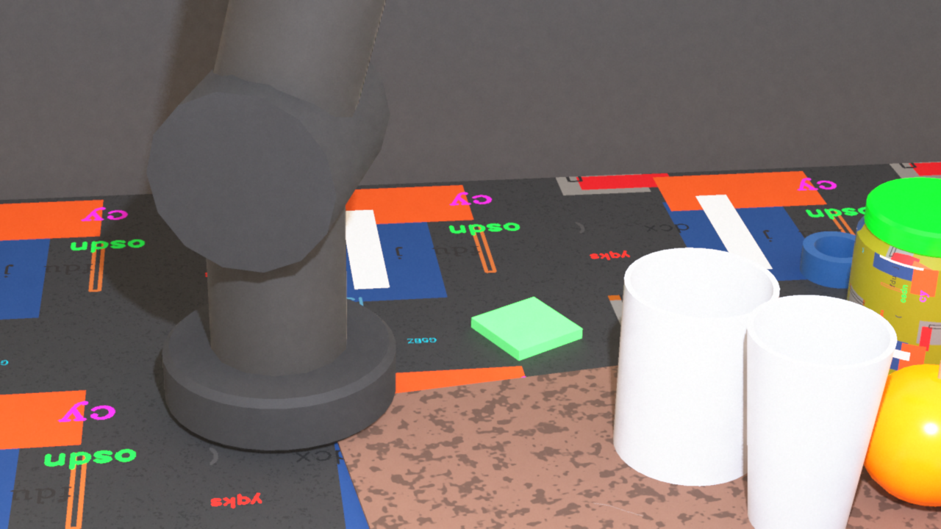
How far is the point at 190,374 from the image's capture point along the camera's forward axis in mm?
989

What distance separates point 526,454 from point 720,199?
1.227ft

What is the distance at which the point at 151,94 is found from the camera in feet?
4.556

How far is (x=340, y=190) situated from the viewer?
0.914 metres

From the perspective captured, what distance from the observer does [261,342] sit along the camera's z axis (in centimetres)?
98.0

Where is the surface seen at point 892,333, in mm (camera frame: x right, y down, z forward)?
(212, 35, 886)

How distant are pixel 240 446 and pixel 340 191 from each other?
16.5 centimetres

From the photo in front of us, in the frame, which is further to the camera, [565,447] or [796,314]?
[565,447]

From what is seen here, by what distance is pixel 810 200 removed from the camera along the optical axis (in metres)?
1.295

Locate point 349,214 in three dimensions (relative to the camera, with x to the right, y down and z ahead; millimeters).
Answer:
(-86, -35, 1256)

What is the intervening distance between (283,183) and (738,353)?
0.254 m

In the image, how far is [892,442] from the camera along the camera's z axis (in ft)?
3.023

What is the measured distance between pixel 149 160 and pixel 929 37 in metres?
0.781

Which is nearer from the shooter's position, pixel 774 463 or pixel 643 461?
pixel 774 463

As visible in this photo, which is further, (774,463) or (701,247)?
(701,247)

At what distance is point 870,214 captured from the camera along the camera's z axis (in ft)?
3.275

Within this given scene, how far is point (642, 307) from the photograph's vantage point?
0.933 m
